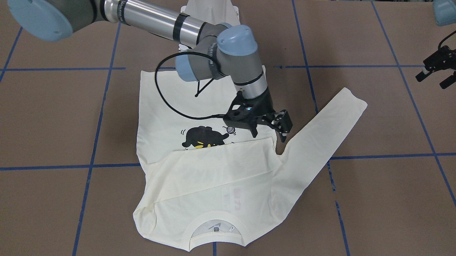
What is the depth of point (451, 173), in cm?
85.4
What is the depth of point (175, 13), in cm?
65.4
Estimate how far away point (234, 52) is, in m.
0.494
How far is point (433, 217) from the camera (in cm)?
79.0
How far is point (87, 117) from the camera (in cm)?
88.0
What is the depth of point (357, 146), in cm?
88.3
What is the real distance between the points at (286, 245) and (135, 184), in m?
0.506
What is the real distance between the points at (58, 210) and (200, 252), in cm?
45.0
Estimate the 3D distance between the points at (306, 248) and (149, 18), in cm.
79.3
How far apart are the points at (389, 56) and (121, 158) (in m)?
1.168
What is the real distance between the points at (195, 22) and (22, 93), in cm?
73.1
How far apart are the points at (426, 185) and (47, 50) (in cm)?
150.5
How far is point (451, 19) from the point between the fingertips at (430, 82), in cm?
16.5
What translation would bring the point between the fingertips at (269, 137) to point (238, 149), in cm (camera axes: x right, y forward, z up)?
-8.4, 13.9, -4.5
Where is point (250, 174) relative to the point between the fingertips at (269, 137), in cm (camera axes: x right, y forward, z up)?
-4.5, 10.3, -12.6
